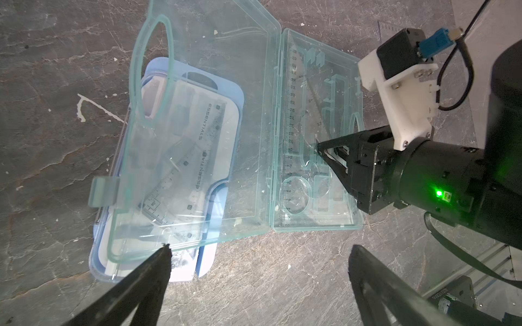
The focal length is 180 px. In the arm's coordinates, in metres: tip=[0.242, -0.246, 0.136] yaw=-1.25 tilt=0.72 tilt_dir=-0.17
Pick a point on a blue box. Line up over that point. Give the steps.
Blue box: at (208, 262)
Spot straight below the gripper: (222, 222)
Offset right in the image ≈ -0.012 m
Offset up in the image ≈ -0.038 m
Image right, in the arm's axes = (cos(yaw), sin(yaw)) = (cos(-1.25), sin(-1.25)) = (0.315, -0.949)
Image up, in the arm's axes = (-sin(yaw), cos(yaw)) = (0.949, 0.315)
Move = offset right * image right + offset up * image up = -0.012 * (0.315, -0.949) + (-0.038) * (0.949, 0.315) = (-0.040, -0.001) m
Target = tip + move = (0.242, -0.246) + (-0.040, -0.001) = (0.202, -0.247) m
Distance to move = sqrt((-0.040)^2 + (-0.001)^2) = 0.040 m
Lined up to begin with (within 0.02 m)? 0.040 >= 0.02, so no
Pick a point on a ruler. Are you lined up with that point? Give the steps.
Ruler: at (291, 141)
Spot straight below the gripper: (222, 222)
Offset right in the image ≈ 0.095 m
Offset up in the image ≈ 0.092 m
Image right, in the arm's axes = (cos(yaw), sin(yaw)) = (cos(-1.25), sin(-1.25)) = (0.315, -0.949)
Image up, in the arm's axes = (-sin(yaw), cos(yaw)) = (0.949, 0.315)
Move = offset right * image right + offset up * image up = 0.095 * (0.315, -0.949) + 0.092 * (0.949, 0.315) = (0.117, -0.061) m
Target = tip + move = (0.242, -0.246) + (0.117, -0.061) = (0.359, -0.307) m
Distance to move = sqrt(0.117^2 + (-0.061)^2) = 0.132 m
Lined up (within 0.02 m)? 0.132 >= 0.02, so no
